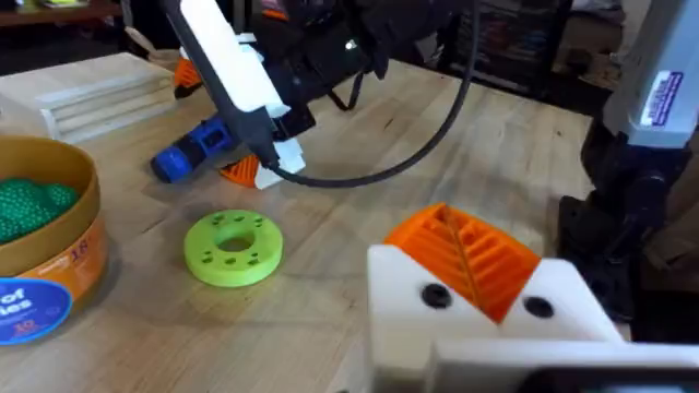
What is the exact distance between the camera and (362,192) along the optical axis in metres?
0.493

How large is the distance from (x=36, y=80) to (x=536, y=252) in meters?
0.640

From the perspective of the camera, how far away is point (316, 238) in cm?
41.4

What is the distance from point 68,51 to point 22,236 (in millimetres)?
3029

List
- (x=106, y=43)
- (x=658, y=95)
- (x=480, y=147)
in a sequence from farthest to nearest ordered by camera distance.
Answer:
(x=106, y=43), (x=480, y=147), (x=658, y=95)

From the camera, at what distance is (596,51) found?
1.730m

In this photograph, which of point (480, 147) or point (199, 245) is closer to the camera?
point (199, 245)

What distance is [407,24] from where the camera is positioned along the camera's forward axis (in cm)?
34.8

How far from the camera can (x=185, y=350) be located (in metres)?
0.296

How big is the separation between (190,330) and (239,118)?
16.9 cm

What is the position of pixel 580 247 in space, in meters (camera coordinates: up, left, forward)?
(-0.050, -0.251, 0.427)

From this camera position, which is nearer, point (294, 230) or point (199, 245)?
point (199, 245)

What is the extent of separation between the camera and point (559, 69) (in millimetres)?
1775

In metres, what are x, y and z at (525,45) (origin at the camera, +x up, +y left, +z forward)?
(0.623, -0.720, 1.596)

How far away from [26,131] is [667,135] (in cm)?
68.5

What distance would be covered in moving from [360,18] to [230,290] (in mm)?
264

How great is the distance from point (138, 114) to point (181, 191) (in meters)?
0.189

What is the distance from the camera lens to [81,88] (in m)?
0.501

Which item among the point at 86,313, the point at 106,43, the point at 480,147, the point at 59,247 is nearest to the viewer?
the point at 59,247

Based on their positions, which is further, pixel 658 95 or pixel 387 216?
pixel 387 216

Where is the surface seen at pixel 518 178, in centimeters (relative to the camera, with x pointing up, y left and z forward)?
(3.2, -25.0, 57.8)

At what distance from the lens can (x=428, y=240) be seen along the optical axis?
0.144 metres

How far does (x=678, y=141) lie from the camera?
1.141 feet
